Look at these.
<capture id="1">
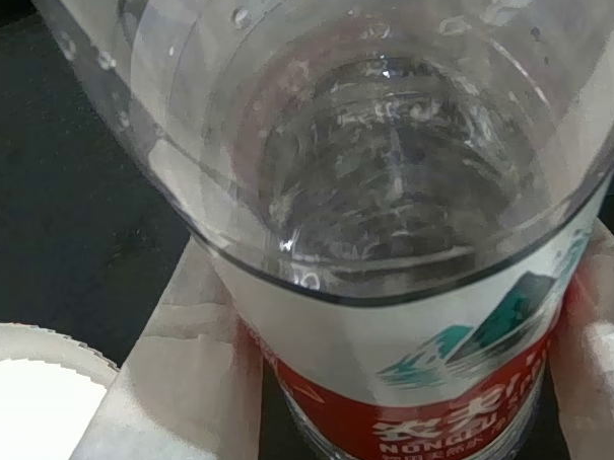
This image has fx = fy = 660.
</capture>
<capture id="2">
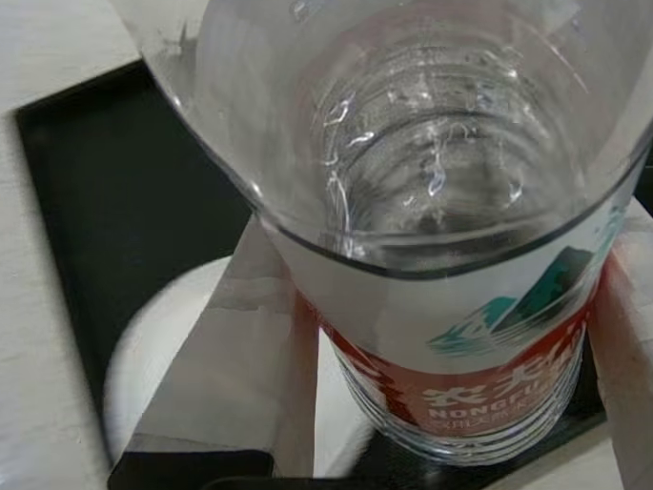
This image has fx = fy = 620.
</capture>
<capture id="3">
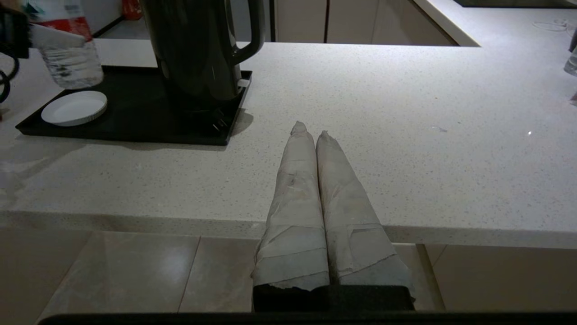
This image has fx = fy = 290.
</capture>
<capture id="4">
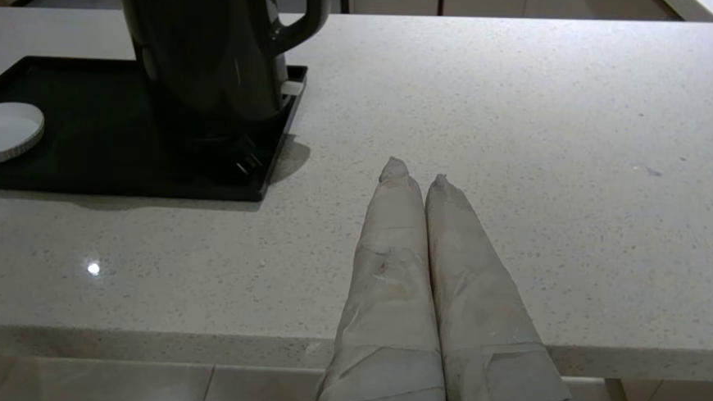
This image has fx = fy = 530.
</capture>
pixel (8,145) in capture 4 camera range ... 19.1 inches.
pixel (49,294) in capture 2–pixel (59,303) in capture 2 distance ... 0.3 inches.
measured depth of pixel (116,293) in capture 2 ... 11.8 inches.
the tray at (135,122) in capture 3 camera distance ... 18.5 inches.
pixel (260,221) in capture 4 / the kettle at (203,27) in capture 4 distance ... 6.7 inches.
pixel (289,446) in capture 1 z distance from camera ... 7.2 inches.
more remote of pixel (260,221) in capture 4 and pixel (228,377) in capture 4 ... Pixel (228,377) in capture 4.
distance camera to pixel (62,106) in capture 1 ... 9.3 inches.
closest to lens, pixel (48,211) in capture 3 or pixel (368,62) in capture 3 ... Pixel (48,211) in capture 3.
